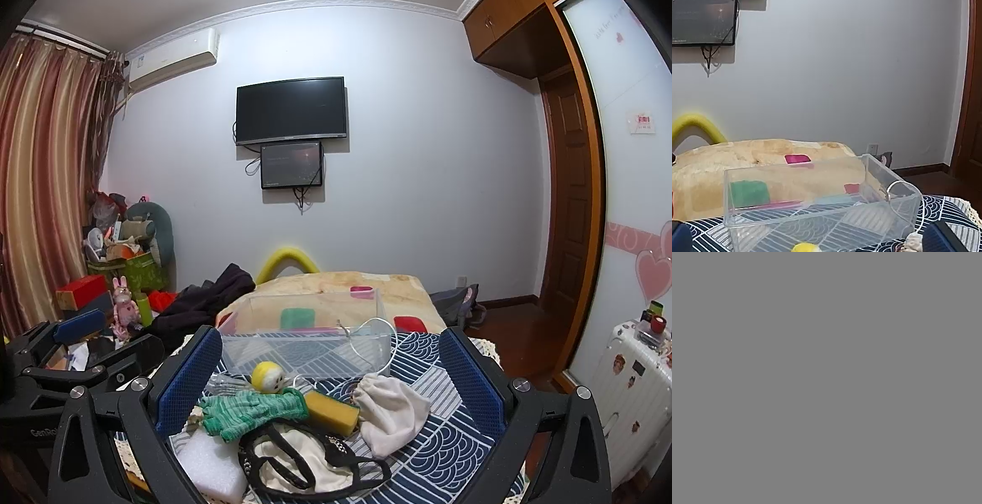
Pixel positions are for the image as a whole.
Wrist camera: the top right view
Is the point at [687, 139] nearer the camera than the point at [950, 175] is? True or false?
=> true
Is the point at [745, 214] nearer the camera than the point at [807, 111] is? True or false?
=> true
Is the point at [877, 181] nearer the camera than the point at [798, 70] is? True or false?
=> true
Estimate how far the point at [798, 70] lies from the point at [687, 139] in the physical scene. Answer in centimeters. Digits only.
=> 80
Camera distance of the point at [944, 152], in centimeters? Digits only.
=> 244
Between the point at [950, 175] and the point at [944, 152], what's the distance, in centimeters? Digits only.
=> 23
